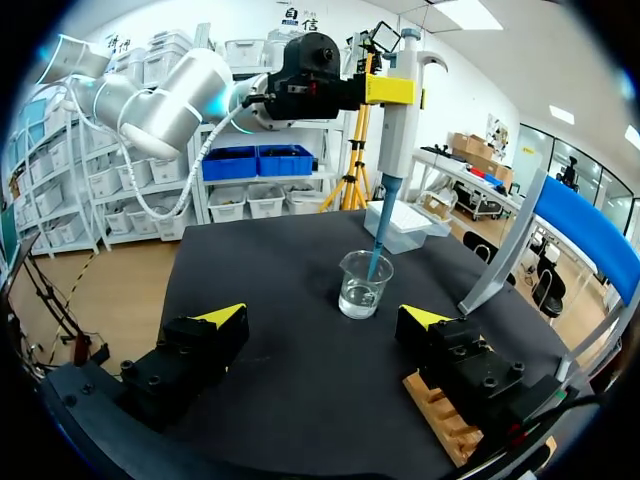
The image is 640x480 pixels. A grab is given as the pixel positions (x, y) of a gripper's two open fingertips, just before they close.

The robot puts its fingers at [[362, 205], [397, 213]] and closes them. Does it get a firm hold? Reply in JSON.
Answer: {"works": true}

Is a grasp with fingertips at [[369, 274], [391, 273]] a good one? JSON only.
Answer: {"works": false, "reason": "finger_hits_object"}

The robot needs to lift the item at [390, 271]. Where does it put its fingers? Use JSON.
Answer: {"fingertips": [[365, 201], [401, 215]]}

